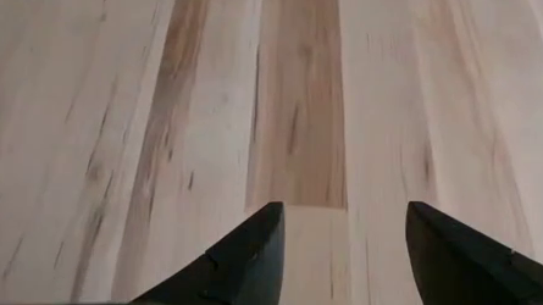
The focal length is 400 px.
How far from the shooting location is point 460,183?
179 millimetres

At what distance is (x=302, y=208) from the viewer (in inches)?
6.52

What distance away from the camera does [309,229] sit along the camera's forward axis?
0.162 meters

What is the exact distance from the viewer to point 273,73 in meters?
0.195

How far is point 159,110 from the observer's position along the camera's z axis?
0.586 feet

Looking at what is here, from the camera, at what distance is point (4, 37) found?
0.186 m

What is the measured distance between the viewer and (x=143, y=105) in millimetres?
179

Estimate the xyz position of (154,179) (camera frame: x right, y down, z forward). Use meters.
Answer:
(-0.046, 0.011, 0.164)

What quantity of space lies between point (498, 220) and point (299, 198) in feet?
0.308

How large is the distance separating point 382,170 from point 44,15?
0.567ft

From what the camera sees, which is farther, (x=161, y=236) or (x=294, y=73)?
(x=294, y=73)

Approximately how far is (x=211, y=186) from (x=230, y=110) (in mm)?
37

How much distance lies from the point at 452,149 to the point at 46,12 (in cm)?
20.4

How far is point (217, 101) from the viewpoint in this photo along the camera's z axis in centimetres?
18.4

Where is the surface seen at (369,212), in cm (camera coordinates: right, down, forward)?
(4.2, 2.6, 16.8)

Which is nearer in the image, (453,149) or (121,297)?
(121,297)

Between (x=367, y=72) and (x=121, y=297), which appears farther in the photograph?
(x=367, y=72)

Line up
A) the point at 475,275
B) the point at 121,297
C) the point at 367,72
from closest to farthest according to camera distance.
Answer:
the point at 475,275, the point at 121,297, the point at 367,72

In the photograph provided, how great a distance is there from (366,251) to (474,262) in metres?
0.096

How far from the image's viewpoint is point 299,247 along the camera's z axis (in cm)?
15.8

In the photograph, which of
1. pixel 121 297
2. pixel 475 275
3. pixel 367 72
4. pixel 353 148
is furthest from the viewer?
pixel 367 72

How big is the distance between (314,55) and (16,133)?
0.135m

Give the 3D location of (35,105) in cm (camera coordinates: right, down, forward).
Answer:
(-9.7, -1.9, 17.3)
